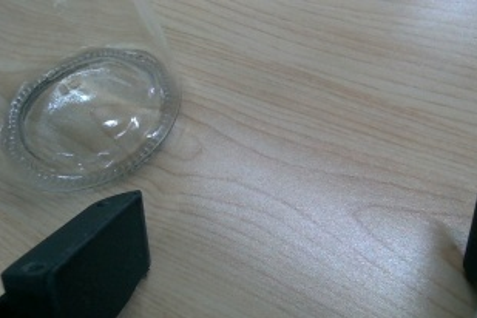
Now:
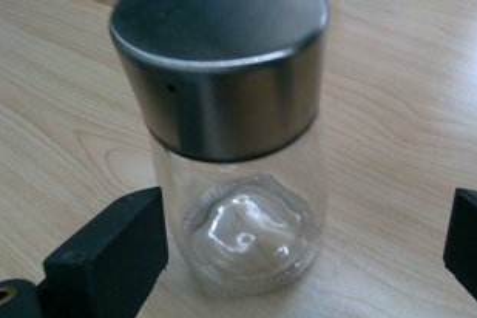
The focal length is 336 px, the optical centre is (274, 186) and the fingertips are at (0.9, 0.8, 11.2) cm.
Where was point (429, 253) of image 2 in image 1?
[325, 114]
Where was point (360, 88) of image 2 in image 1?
out of view
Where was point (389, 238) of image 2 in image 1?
[274, 101]
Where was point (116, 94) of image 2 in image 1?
out of view
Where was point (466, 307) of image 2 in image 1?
[367, 173]
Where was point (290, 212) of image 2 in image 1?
[140, 80]
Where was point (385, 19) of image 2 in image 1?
out of view
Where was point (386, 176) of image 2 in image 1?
[276, 27]
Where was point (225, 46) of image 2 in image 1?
out of view
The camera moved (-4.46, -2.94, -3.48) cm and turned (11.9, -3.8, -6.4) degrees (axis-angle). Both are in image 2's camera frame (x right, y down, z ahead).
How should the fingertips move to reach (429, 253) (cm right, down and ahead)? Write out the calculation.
In image 1: (325, 114)
Lens distortion: small
Corrected for the turn = (325, 114) rotated by (-11.9, 3.8, 6.4) degrees = (351, 192)
Shift in x = 351 − 429 = -78 px
Pixels from centre = 351 − 274 = 77 px
Depth = (focal length × move right − pixels from centre × move ahead) ÷ shift = (336 × (-4.46) − 77 × (-3.48)) ÷ (-78) = (-1498.56 − (-267.96)) ÷ (-78) = -1230.6 ÷ (-78) = 15.8 cm
Right of the camera = (x − centre x) × depth ÷ focal length = (429 − 274) × 15.8 ÷ 336 = 7.3 cm
Down from the camera = (y − centre y) × depth ÷ focal length = (253 − 186) × 15.8 ÷ 336 = 3.2 cm
Offset = (right, down, depth) − fingertips = (7.3, 3.2, 15.8) − (0.9, 0.8, 11.2) = (6.4, 2.4, 4.6) cm
If I closed now, would that point be between the fingertips? no
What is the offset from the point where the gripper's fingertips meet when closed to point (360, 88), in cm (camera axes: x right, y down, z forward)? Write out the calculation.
In image 1: out of view, so can't triangulate
Estimated depth ≈ 22.4 cm
Right of the camera = (x − centre x) × depth ÷ focal length = (360 − 274) × 22.4 ÷ 336 = 5.7 cm
Down from the camera = (y − centre y) × depth ÷ focal length = (88 − 186) × 22.4 ÷ 336 = -6.5 cm
Offset = (right, down, depth) − fingertips = (5.7, -6.5, 22.4) − (0.9, 0.8, 11.2) = (4.8, -7.3, 11.2) cm
If I closed now, would that point be between the fingertips? no
